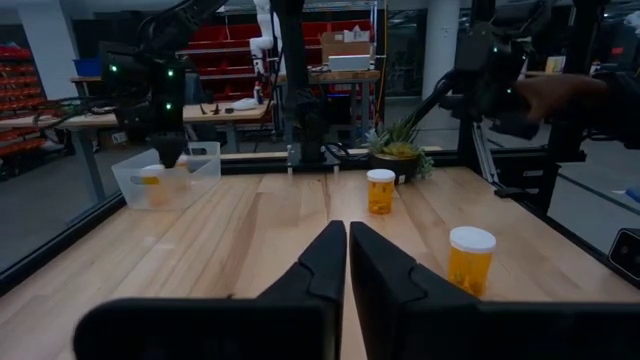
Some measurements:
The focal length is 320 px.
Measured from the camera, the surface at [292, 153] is 78.5 centimetres away.
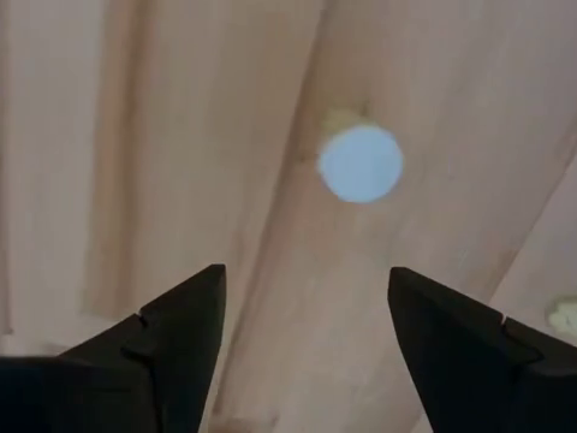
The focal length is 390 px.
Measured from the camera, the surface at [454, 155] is 20.3 centimetres away.
